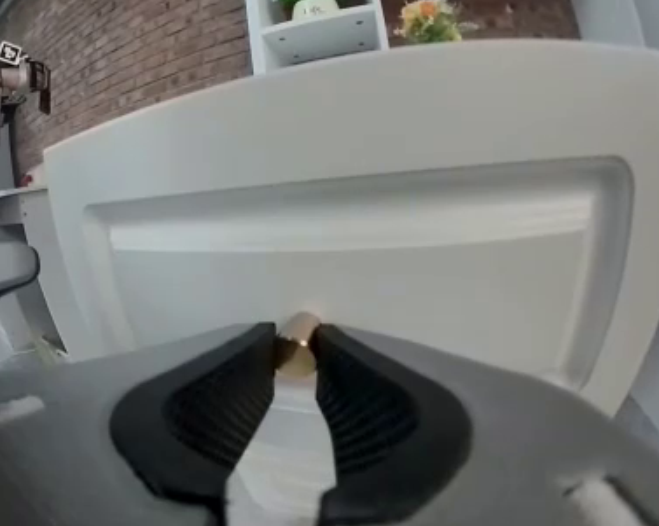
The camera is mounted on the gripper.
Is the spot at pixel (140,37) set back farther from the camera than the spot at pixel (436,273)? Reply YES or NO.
YES
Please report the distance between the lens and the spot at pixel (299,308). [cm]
11.6 cm
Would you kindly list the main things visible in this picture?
A gripper with black fingers, a brass-coloured knob, a white panel with a recessed centre, a brick-patterned wall, a white shelf unit and some flowers are in view.
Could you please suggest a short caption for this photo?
Gripper grasping a knob on a white panel
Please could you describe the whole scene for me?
A gripper with black, ridged fingers is closed around a brass-coloured knob on a white panel with a recessed centre. Behind the panel are a brick-patterned wall, a small white shelf unit and some orange and yellow flowers. Part of some other equipment can be seen at the left edge.
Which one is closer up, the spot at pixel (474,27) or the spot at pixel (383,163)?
the spot at pixel (383,163)
